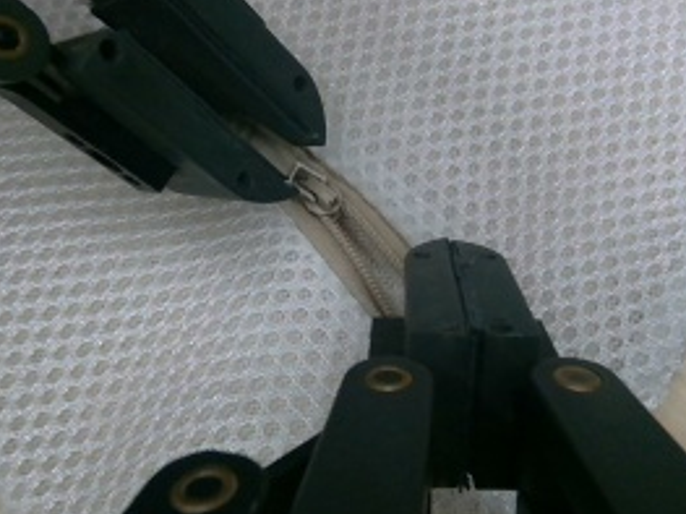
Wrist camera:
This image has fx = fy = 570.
Seen from the camera, the zip at (353,238) lies at a depth of 11.6 cm.
The camera is separated from the spot at (16,317) by 12.0 cm.
Seen from the camera, the spot at (204,19) lies at a depth of 9.2 cm.
The actual distance between the zip at (353,238) and the spot at (554,210) is close to 4.2 cm.
The depth of the spot at (97,204) is 12.4 cm.
The picture puts the spot at (554,210) at a depth of 11.4 cm.
The depth of the spot at (48,322) is 11.9 cm.
